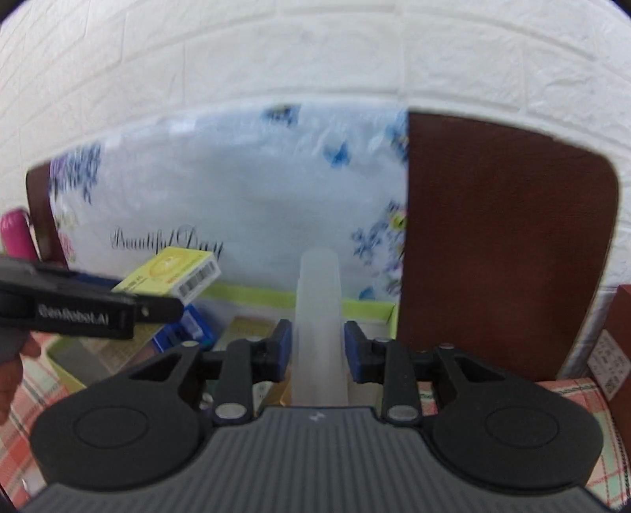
The distance from the camera to the translucent white plastic tube at x=319, y=315 is 13.6cm.
The camera sees pixel x=414, y=227 at a depth of 21.1cm.
distance from the translucent white plastic tube at x=319, y=315 to pixel x=241, y=241 is roughly 13.7cm
Weighing pixel x=221, y=293 against pixel x=77, y=374 for camera distance, the nearer is pixel x=77, y=374.
From where the picture was taken, pixel x=283, y=142 is about 20.8cm away.
Between pixel x=281, y=82 and pixel x=241, y=241, the more distant from the lens is pixel x=241, y=241.
From the viewpoint of this photo, pixel x=255, y=252 is 25.0cm away.
The distance from pixel x=414, y=227 to pixel x=283, y=142 is 11.7cm.
